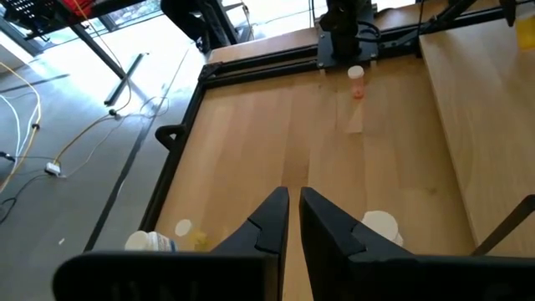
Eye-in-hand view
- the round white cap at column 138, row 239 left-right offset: 21cm left.
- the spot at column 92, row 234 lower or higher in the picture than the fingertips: Lower.
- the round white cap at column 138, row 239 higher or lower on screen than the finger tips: Lower.
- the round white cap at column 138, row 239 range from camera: 41cm.
